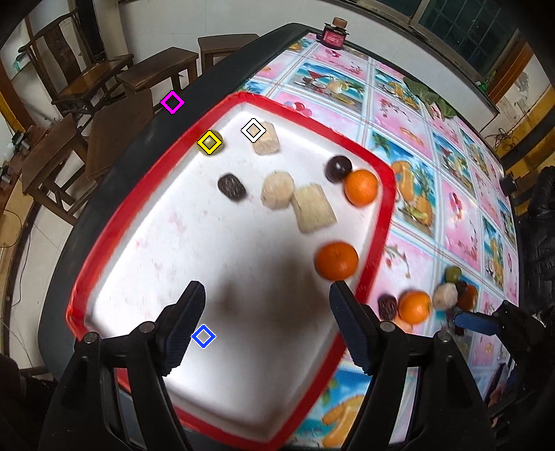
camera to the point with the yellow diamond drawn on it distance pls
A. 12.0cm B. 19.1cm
B
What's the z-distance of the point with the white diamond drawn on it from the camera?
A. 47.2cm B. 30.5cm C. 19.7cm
C
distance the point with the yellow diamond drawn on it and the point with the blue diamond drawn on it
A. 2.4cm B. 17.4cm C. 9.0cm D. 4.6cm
B
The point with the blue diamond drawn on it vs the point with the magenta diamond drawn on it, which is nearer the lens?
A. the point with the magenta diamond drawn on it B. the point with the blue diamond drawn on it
B
